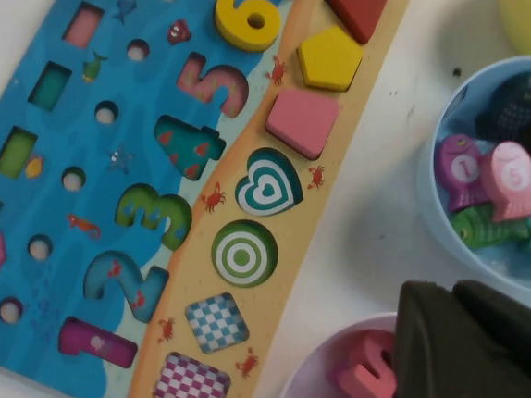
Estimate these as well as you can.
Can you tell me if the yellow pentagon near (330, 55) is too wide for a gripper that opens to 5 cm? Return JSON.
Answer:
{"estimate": false}
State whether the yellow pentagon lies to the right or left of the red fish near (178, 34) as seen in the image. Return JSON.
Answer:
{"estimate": "right"}
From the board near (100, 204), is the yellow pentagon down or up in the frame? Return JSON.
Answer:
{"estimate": "up"}
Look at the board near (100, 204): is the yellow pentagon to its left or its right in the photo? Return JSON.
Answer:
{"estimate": "right"}
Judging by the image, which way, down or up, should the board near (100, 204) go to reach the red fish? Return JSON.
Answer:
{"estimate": "up"}
